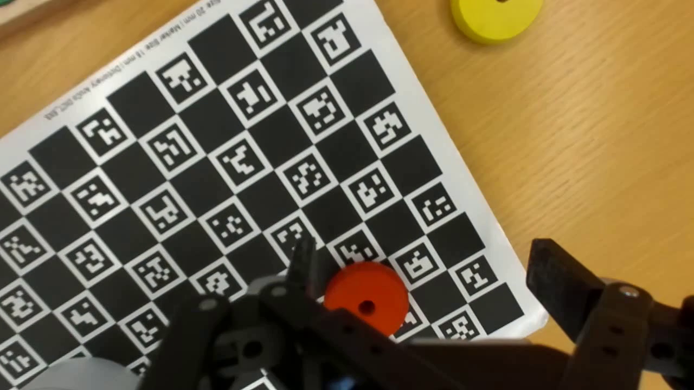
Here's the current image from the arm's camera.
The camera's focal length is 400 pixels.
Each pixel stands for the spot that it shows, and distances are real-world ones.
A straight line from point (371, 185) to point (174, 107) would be eighty-six millimetres long.
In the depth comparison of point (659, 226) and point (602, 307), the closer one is point (602, 307).
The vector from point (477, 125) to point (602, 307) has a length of ninety-nine millimetres.
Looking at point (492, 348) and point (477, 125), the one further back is point (477, 125).
